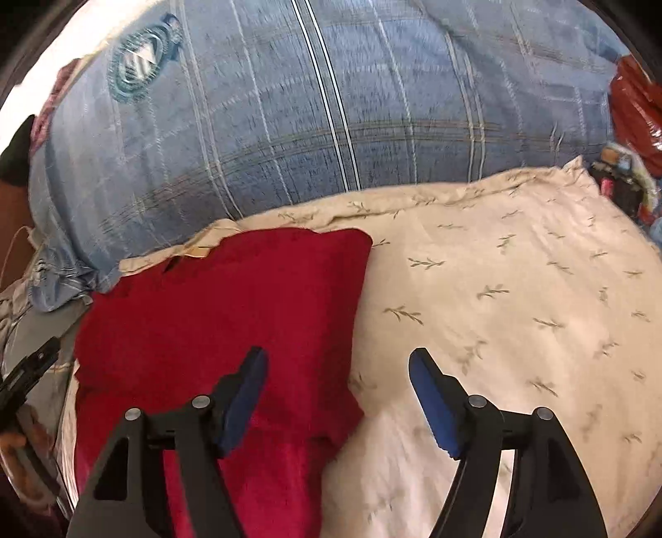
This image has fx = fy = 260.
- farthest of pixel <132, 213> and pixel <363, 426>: pixel <132, 213>
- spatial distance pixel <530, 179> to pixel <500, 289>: 7.8in
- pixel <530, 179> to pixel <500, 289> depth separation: 2.9in
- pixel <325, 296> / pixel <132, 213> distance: 13.9in
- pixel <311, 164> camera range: 10.5in
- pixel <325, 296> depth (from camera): 6.3in
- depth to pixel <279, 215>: 11.5in
